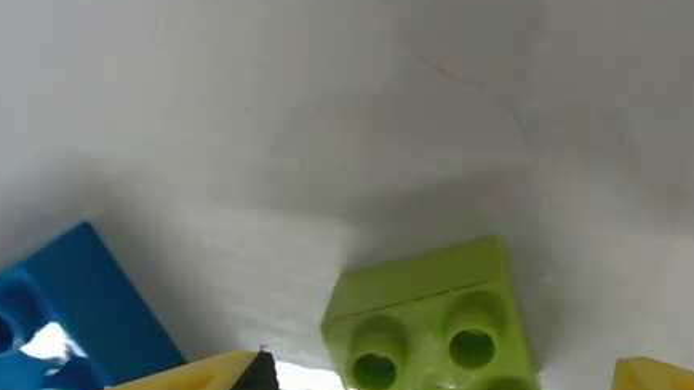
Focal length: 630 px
If you flipped this picture across its vertical axis, on which side of the small blue brick at column 55, row 330 would the small lime brick at column 424, row 334 be: left or right?
left

If the gripper moved left, as seen from its wrist camera, would that carry it toward the small blue brick at column 55, row 330?
yes

